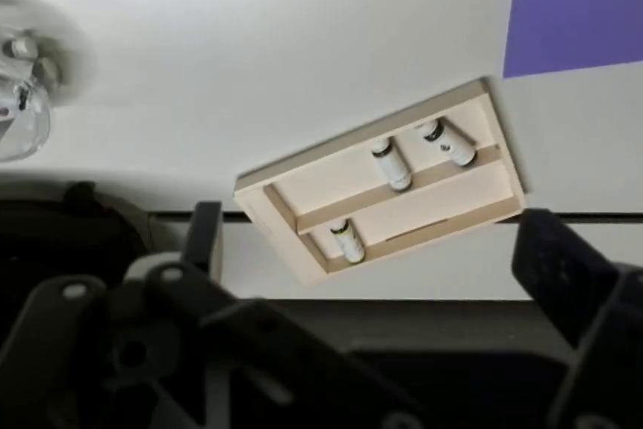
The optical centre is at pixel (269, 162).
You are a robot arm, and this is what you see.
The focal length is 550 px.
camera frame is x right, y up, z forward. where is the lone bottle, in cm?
(9.6, -9.5, 66.2)
